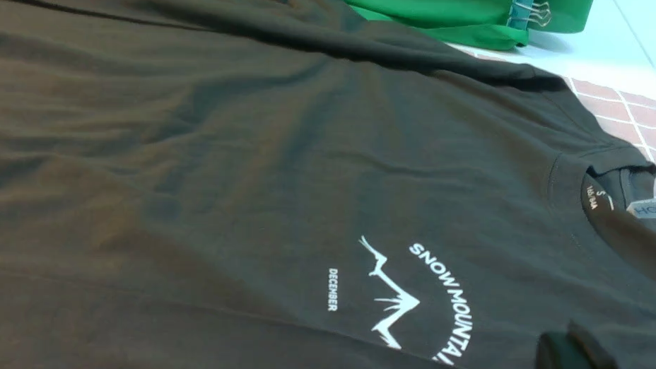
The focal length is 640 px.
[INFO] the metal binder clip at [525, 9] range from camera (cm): 63.1
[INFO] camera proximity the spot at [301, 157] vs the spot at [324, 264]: spot at [324, 264]
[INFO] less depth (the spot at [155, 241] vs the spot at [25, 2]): spot at [155, 241]
